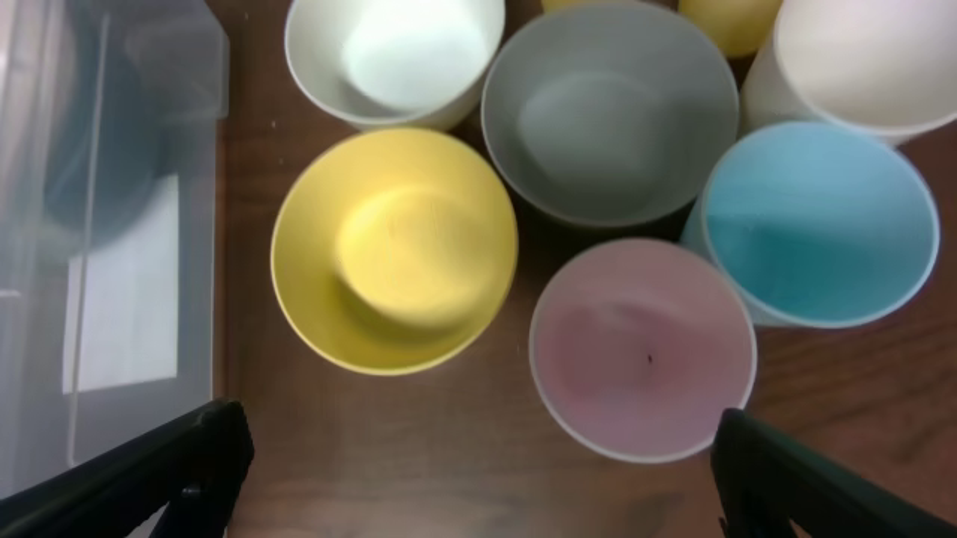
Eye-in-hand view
Advance the TCP 60 centimeters along its approach direction: would it remain short of the white cup seen at (386,57)? Yes or no?
Answer:
no
vertical distance from gripper axis to the white cup seen at (386,57) (gripper frame) in cm? Reply in plain English.
Answer:
To bring the jaws onto the white cup seen at (386,57) vertically in the wrist view, the gripper should travel 6.5 centimeters up.
What's the z-distance of the light blue cup seen at (815,224) from the camera in cm? Reply in plain English.
Answer:
The estimated depth of the light blue cup seen at (815,224) from the camera is 21.8 centimeters.
Determine the axial distance between the fingertips and the pink cup seen at (643,344). In cm, please. Reply in plain English.
Answer:
Depth-wise, along the approach, the pink cup seen at (643,344) lies in front of the fingers by 13.3 centimeters.
Distance between end-effector fingertips and the yellow bowl seen at (397,236) in cm? Reply in plain English.
Answer:
The yellow bowl seen at (397,236) is located 19.1 centimeters from the end effector's fingertips.
How much lateral travel brings the tool tip in line with the pink cup seen at (643,344) in cm? Reply in plain English.
Answer:
The left-right offset of the pink cup seen at (643,344) with respect to the end effector is 8.4 centimeters right.
Right or left: which way to slide the gripper toward the light blue cup seen at (815,224)? Reply in plain English.
Answer:
Measured against the claw, the light blue cup seen at (815,224) lies right.
